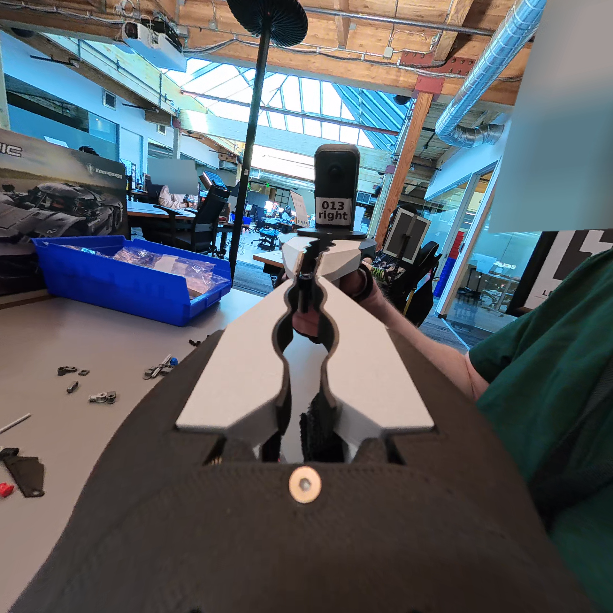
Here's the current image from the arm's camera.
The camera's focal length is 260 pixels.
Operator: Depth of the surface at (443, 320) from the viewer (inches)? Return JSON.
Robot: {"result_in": 157.6}
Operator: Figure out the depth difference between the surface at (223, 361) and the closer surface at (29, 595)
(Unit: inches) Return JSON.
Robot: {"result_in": 1.6}
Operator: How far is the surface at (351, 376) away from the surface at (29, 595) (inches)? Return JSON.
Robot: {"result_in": 2.8}
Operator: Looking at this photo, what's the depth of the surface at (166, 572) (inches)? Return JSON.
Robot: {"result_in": 1.5}
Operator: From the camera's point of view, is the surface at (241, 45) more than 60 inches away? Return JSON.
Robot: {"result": true}
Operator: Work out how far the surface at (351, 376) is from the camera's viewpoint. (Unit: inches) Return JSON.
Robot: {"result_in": 3.0}
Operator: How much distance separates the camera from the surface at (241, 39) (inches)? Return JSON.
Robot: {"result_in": 141.8}
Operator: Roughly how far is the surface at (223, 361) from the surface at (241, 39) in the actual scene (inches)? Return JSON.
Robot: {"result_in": 205.3}
